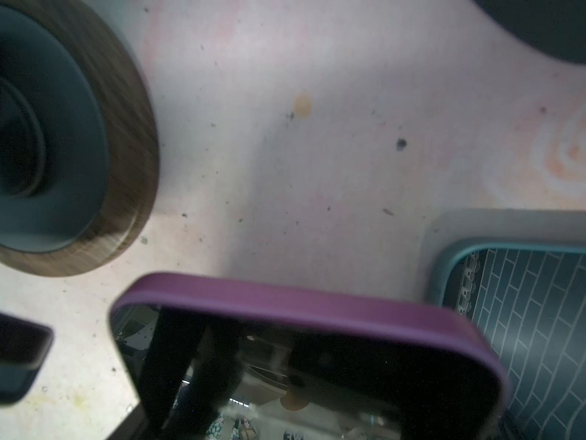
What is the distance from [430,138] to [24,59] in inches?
4.83

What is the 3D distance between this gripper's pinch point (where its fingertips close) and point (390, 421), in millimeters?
43

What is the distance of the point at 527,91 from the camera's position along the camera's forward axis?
76 mm

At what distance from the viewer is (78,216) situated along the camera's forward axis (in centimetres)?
8.0

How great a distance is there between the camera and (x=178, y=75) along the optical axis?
0.079 m

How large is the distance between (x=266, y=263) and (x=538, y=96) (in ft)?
0.307

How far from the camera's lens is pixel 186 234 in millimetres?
89

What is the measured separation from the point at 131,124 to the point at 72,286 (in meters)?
0.070

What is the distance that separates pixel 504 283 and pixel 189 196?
0.107 m

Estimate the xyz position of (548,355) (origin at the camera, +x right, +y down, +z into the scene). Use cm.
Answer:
(8.5, 4.2, 8.6)

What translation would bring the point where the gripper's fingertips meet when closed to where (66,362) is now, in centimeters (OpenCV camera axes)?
(-9.7, 0.7, 1.3)

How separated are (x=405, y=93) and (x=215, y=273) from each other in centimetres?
8.4

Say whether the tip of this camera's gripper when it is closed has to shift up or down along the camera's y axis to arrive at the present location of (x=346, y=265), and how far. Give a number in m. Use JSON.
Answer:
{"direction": "up", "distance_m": 0.039}

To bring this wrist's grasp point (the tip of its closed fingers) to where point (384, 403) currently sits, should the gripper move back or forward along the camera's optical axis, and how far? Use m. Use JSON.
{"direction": "back", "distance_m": 0.035}

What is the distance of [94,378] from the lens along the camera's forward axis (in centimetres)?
10.5

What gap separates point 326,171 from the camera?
83mm

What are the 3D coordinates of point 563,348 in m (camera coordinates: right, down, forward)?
(0.088, 0.039, 0.085)

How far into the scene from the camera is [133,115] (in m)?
0.078

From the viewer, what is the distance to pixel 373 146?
0.265 ft

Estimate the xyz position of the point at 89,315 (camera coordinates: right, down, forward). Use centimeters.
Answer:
(-8.7, 3.8, 9.9)

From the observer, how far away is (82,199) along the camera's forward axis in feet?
0.257

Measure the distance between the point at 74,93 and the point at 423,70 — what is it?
103mm
